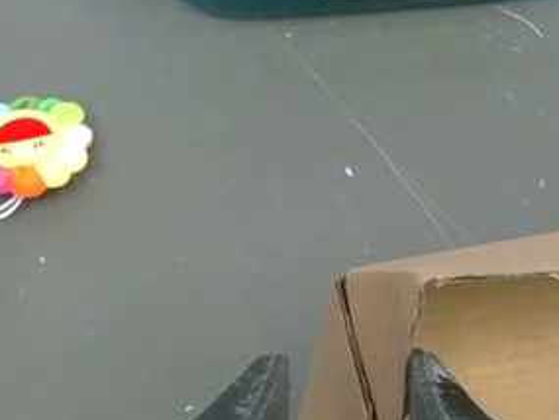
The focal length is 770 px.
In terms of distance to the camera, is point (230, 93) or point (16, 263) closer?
point (16, 263)

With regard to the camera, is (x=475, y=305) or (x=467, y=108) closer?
(x=475, y=305)

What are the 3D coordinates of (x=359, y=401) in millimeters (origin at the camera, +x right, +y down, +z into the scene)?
(20, 47, 183)

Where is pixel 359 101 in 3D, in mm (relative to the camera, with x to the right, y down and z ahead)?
(49, -64, 461)

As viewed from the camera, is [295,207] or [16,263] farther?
[295,207]

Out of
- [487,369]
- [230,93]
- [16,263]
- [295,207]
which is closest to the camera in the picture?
[487,369]

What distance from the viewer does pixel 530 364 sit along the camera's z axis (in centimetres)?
17.9

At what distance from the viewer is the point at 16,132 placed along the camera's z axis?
1.330 feet

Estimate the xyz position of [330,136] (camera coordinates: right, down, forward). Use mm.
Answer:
(30, -42, 444)

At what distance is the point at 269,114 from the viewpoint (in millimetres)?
450

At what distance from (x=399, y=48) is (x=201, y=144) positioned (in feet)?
0.478

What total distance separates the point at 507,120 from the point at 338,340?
1.006ft

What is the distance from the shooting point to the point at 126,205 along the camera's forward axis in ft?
1.341

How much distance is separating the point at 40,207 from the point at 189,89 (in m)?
0.111

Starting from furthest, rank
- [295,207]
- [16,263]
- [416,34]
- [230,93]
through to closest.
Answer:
1. [416,34]
2. [230,93]
3. [295,207]
4. [16,263]

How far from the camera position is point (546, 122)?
1.521 feet

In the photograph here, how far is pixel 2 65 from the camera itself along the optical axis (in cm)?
45.3

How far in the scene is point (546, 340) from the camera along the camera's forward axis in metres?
0.183

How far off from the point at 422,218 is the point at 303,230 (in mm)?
67

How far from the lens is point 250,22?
0.488 meters

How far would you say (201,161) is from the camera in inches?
16.81

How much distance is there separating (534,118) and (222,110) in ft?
0.620

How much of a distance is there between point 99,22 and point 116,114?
71 millimetres
